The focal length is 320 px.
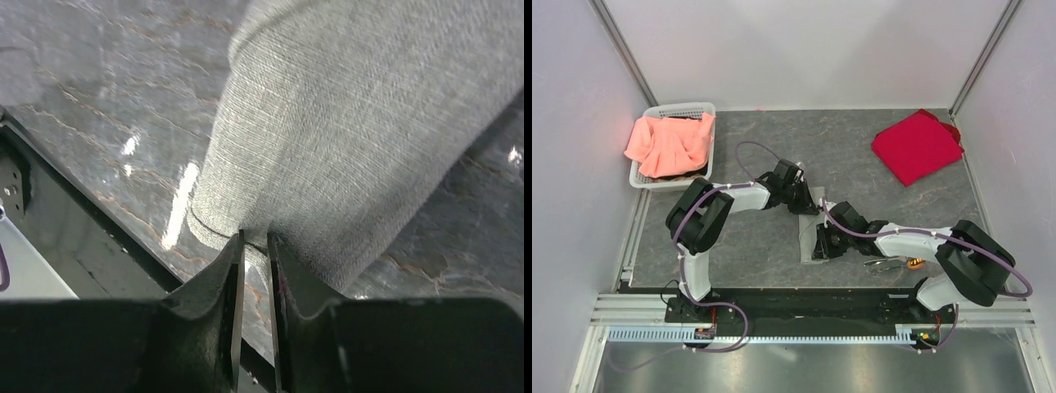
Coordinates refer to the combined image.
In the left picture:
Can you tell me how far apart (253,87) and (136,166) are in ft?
0.351

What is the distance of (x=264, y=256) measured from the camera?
162 millimetres

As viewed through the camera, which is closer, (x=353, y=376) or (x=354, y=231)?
(x=353, y=376)

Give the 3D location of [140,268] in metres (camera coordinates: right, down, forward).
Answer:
(-0.092, 0.055, 0.244)

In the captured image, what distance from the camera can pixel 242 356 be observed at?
0.698 ft

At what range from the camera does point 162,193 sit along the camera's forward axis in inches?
7.87

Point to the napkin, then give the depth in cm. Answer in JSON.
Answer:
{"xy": [352, 131], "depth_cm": 12.1}

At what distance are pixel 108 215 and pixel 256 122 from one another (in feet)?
0.542

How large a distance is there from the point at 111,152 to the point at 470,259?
0.688ft

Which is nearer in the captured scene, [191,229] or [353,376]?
[353,376]

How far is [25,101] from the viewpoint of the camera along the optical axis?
257 mm

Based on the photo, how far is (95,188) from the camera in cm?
24.2

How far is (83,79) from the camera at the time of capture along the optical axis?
20.6 cm

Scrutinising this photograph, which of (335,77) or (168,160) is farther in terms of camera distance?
(168,160)

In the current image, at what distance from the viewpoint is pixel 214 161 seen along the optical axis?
16.1 centimetres

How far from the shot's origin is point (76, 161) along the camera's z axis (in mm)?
245

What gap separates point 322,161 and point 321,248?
0.038 meters

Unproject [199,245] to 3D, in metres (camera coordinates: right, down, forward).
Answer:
(-0.037, 0.029, 0.197)
